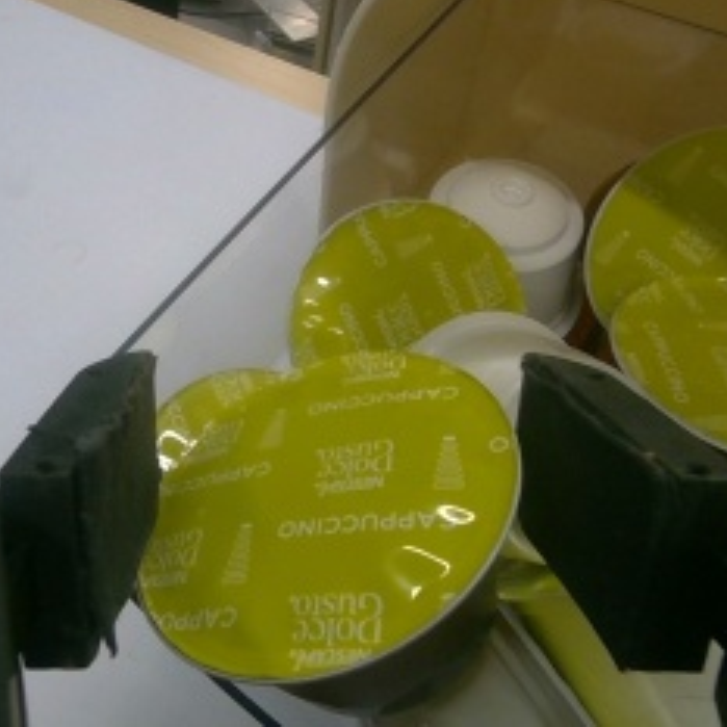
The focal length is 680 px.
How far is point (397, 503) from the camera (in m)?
0.070
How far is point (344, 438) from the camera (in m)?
0.077
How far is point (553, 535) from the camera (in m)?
0.085
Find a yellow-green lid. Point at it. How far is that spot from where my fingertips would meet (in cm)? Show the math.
Where the fingertips would meet: at (327, 392), depth ≈ 11.2 cm
Yellow-green lid: at (332, 525), depth ≈ 7.0 cm
Forward = object depth - fingertip depth = 7.0 - 11.2 = -4.2 cm
Right of the fingertips ≈ -0.3 cm
Down from the fingertips ≈ 1.1 cm
Straight-line distance = √(forward² + right² + down²) = √((-4.2)² + (-0.3)² + 1.1²) = 4.4 cm
